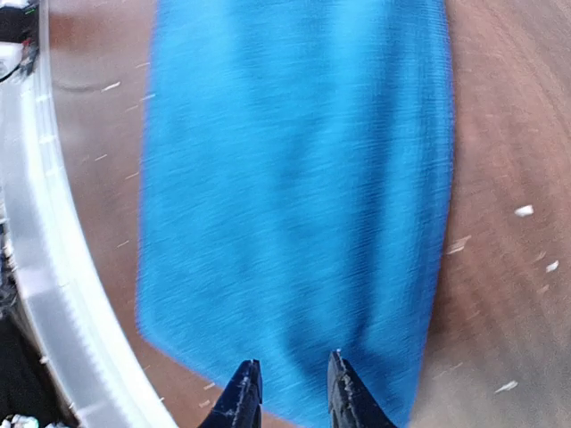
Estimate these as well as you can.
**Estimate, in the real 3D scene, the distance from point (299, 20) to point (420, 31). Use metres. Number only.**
0.046

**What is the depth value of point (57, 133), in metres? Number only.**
0.238

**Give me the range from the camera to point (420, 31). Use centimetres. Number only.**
8.1

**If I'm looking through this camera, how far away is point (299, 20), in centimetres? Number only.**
10.1

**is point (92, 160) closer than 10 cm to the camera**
No

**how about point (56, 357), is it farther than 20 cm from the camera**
Yes

